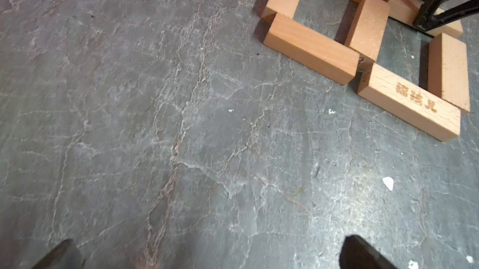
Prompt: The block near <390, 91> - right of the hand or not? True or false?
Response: True.

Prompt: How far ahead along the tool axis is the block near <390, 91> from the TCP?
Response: Roughly 13.0 cm.

